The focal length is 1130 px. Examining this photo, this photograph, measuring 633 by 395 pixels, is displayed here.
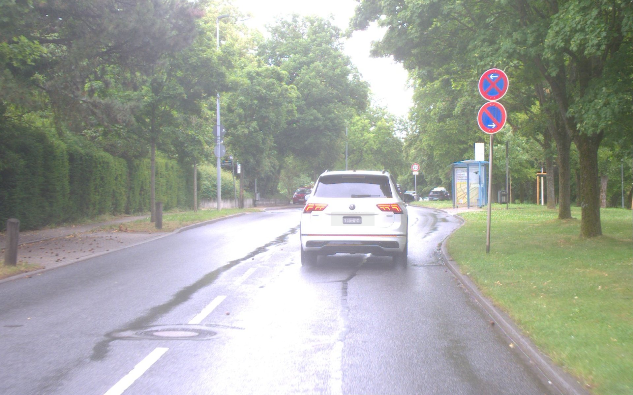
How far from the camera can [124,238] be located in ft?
84.9

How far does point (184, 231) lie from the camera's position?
3030cm

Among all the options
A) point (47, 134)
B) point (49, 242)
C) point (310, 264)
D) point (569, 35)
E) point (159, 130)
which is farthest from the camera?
point (159, 130)

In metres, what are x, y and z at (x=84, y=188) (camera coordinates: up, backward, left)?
(0.16, -33.54, 6.83)

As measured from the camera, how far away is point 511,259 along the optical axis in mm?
18417

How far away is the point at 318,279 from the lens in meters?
17.9

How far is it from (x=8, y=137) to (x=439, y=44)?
10.0 meters

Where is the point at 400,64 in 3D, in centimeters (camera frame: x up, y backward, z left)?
(293, -2567, -195)

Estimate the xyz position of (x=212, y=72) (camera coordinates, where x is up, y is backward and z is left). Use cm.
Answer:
(373, -3508, 318)

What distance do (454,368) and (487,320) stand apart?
309cm

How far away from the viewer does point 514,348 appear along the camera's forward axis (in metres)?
10.2

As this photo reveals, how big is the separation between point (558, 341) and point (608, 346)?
1.65 ft

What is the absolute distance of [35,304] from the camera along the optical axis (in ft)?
44.0

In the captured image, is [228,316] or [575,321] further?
[228,316]

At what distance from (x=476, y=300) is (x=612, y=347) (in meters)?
4.96

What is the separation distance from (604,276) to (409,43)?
898cm

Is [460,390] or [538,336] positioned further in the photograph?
[538,336]

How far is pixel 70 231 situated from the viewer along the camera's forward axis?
27.8 m

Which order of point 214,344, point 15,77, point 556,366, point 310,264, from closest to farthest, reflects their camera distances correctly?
1. point 556,366
2. point 214,344
3. point 310,264
4. point 15,77

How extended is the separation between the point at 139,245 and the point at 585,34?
10275 millimetres

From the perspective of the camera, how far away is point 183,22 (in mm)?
25898

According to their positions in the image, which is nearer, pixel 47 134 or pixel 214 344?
pixel 214 344

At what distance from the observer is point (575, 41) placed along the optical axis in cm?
2012
